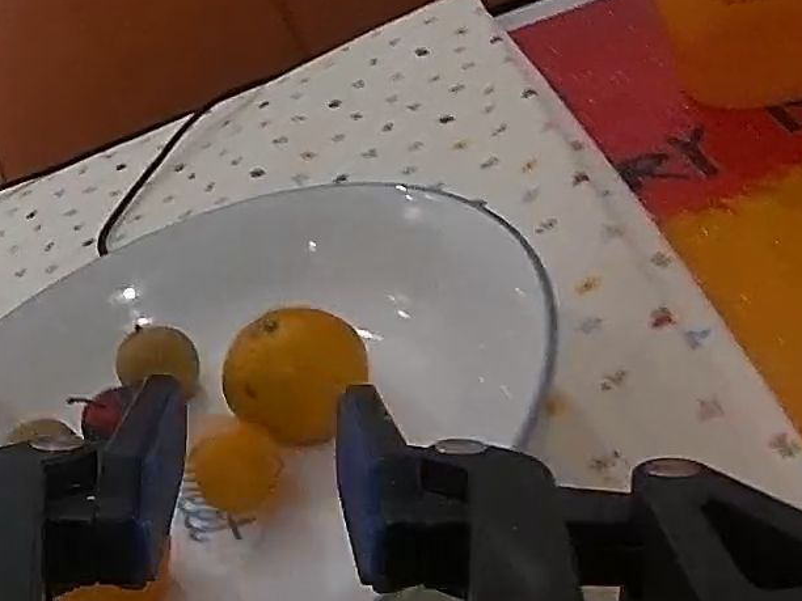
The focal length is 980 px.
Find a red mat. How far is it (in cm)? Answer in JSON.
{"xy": [726, 143], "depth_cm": 32.1}
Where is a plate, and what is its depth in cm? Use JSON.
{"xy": [461, 278], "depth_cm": 26.2}
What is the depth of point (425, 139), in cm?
41.9
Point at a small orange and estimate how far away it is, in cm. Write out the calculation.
Pixel: (236, 465)
Edge pixels: (208, 505), (265, 434)
Size in the image = sqrt((265 - 208)^2 + (505 - 434)^2) = 91 px
Actual size: about 2.3 cm
Depth = focal length * actual size / size in the image = 980 * 2.3 / 91 = 24.8 cm
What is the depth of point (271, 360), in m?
0.252
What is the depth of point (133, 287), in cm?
33.3
